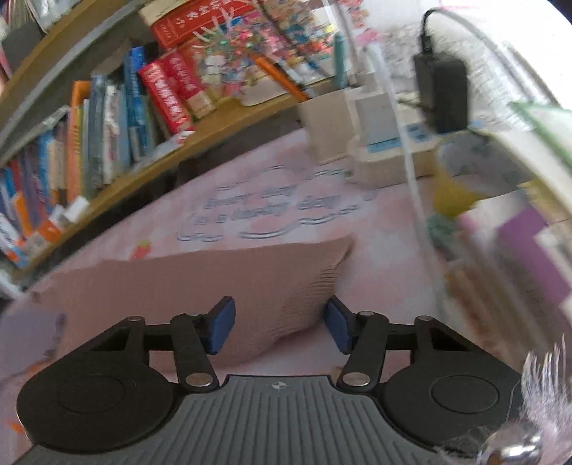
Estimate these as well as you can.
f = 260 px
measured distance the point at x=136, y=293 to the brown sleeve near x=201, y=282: 0.08 m
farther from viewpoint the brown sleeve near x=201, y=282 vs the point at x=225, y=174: the point at x=225, y=174
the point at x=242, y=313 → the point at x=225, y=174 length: 0.21 m
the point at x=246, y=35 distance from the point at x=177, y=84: 0.16 m
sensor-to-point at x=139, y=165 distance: 0.40 m
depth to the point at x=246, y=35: 0.28 m
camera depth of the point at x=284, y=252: 0.20 m
